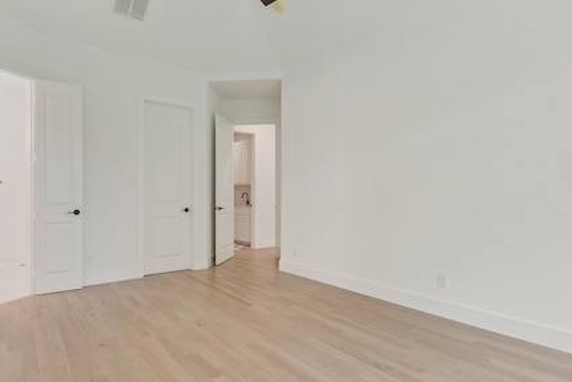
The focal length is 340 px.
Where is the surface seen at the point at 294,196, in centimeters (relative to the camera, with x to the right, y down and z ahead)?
(11, 8, 498)

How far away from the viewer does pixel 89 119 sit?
4.12 meters

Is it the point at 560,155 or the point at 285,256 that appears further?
the point at 285,256

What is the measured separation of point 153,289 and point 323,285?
213 centimetres

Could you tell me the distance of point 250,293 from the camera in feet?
12.9

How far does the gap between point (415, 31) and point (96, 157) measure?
3965 mm

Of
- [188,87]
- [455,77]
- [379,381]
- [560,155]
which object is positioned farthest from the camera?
[188,87]

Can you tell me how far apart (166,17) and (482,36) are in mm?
3474

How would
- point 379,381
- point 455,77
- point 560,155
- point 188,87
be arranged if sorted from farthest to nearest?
point 188,87, point 455,77, point 560,155, point 379,381

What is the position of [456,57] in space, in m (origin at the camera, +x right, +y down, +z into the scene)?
(1.59, -1.24, 3.27)

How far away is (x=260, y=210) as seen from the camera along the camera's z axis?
7.37 m

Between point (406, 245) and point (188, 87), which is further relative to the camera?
point (188, 87)

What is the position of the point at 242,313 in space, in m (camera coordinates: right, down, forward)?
(-0.44, 1.21, 3.26)

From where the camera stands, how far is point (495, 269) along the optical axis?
9.85 ft

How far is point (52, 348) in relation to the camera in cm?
244

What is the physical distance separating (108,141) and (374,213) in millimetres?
3444

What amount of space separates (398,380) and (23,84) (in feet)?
20.6

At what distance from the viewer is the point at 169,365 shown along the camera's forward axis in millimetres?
2243

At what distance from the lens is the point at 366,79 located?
13.3 feet

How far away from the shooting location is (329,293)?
4.01m

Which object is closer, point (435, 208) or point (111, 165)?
point (435, 208)

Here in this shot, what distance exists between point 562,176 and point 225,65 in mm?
4179

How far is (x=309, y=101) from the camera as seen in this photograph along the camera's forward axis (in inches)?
188
